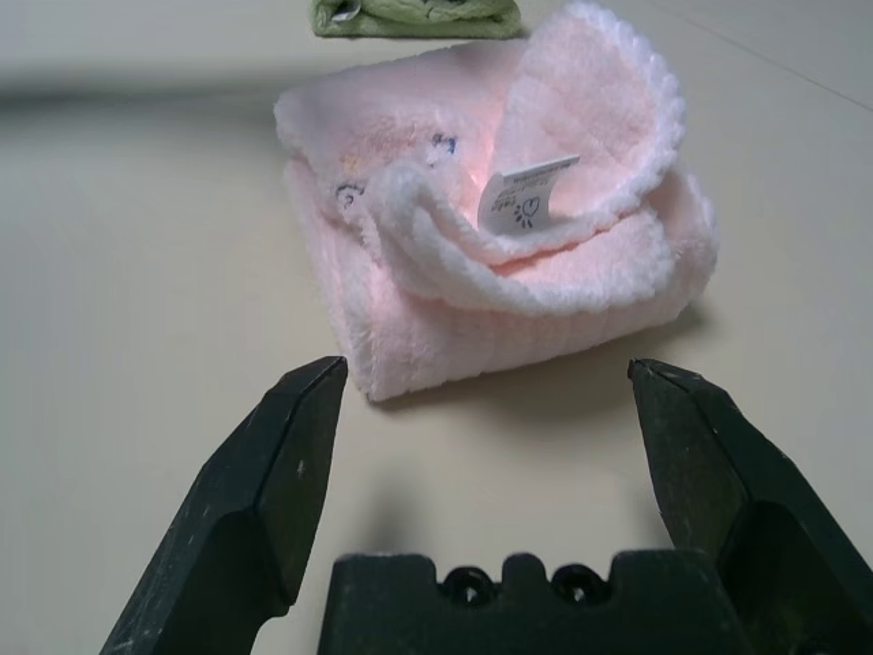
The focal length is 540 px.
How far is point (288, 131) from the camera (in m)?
0.222
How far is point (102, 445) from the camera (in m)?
0.161
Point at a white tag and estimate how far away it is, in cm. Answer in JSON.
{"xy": [513, 205], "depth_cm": 16.7}
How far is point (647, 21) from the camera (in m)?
0.507
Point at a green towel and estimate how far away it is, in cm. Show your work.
Location: (416, 19)
Edges: (311, 19), (520, 19)
Apparent size = 520 − 311 = 209 px
True size ≈ 16.9 cm
Distance from the camera = focal length × true size ÷ apparent size = 540 × 16.9 ÷ 209 = 43.7 cm
